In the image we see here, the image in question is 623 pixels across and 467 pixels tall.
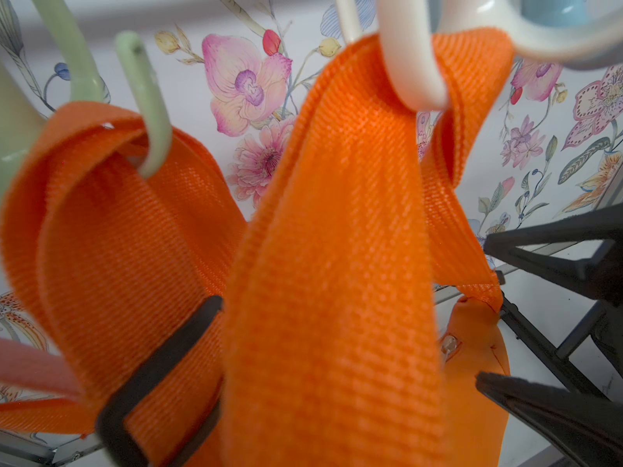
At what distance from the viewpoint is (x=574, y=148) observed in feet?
1.465

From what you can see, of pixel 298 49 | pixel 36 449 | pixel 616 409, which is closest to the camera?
pixel 616 409

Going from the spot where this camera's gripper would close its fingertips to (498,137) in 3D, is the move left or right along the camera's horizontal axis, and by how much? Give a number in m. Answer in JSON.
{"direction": "right", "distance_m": 0.289}

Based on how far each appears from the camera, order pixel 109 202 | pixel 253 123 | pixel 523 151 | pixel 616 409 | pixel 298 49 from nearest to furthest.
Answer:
pixel 109 202
pixel 616 409
pixel 298 49
pixel 253 123
pixel 523 151

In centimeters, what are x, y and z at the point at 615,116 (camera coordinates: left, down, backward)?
(-54.4, -19.6, -42.4)

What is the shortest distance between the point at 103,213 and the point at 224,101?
234 mm

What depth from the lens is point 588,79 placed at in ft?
1.212

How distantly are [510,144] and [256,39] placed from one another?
0.412m

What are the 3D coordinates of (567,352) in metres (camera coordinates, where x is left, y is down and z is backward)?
(-0.386, 0.168, -0.369)

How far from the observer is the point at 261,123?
28.4cm

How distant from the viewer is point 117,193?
68mm

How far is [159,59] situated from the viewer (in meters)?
0.235

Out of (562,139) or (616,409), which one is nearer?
(616,409)

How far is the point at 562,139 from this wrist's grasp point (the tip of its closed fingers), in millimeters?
585

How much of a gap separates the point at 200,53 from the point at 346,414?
11.27 inches

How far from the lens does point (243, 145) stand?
11.52 inches

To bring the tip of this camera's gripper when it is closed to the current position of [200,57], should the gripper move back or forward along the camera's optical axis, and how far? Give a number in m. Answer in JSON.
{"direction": "forward", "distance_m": 0.144}

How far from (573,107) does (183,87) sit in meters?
0.568

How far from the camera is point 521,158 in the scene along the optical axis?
1.406 ft

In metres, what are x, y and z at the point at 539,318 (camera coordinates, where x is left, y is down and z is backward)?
(-0.421, 0.147, -0.455)

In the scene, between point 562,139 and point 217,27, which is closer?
point 217,27

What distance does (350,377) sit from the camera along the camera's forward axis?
0.127 feet

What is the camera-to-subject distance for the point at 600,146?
0.458 meters

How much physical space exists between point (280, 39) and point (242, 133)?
0.092m

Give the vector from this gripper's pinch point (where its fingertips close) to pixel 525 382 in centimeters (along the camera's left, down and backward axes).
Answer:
(-8.4, 1.1, -1.0)

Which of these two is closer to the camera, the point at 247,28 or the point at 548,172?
the point at 247,28

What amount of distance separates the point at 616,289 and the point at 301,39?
299 millimetres
